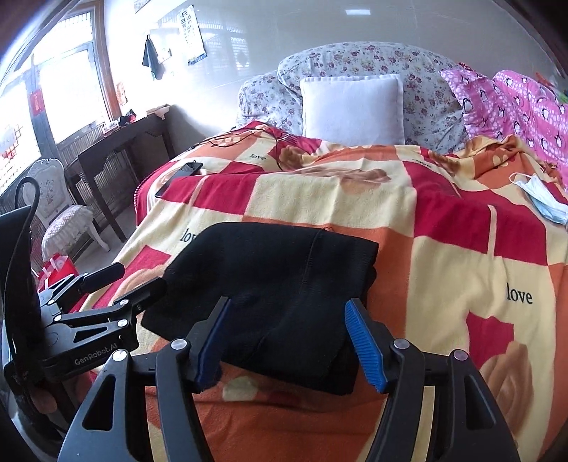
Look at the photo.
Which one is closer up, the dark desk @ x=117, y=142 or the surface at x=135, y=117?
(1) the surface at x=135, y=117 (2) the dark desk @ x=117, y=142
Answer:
(2)
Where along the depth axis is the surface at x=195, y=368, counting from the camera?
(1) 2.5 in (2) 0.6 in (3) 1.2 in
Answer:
(1)
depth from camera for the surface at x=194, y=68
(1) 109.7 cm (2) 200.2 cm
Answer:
(1)
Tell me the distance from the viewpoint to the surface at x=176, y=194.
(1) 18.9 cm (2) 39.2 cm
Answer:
(2)
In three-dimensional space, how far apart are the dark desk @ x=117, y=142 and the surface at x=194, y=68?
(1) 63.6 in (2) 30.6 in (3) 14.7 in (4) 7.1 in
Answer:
(2)
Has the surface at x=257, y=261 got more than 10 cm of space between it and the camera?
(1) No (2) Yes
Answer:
(2)
